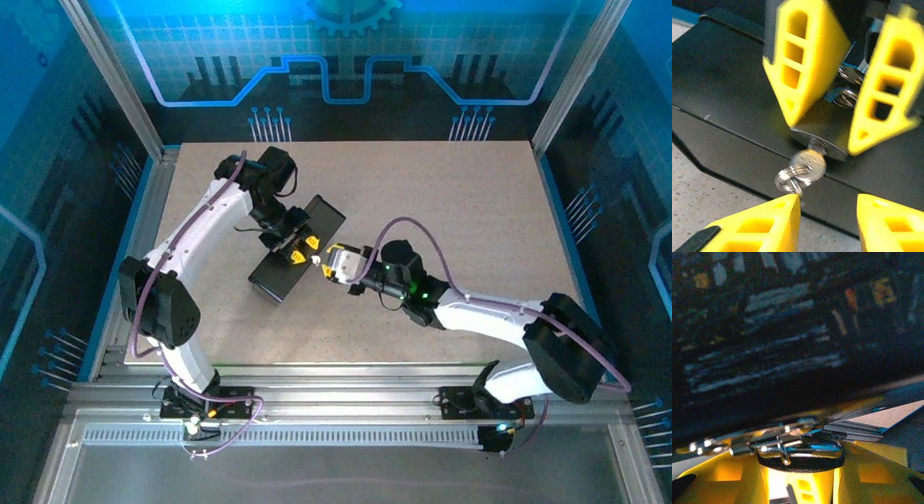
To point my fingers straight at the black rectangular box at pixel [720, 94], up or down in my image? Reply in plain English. In the wrist camera image, pointing straight at the black rectangular box at pixel [720, 94] requires the gripper to move up.
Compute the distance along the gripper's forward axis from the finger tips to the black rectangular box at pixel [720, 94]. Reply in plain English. The approach-axis offset between the TCP and the black rectangular box at pixel [720, 94] is 0.048 meters.
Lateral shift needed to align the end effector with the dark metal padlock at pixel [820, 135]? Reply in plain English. Centering the tool tip on the dark metal padlock at pixel [820, 135] calls for a sideways translation of 0.004 meters to the left.
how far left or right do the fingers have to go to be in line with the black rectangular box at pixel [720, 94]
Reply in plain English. The side-to-side move that centers the gripper on the black rectangular box at pixel [720, 94] is 0.064 meters to the left.
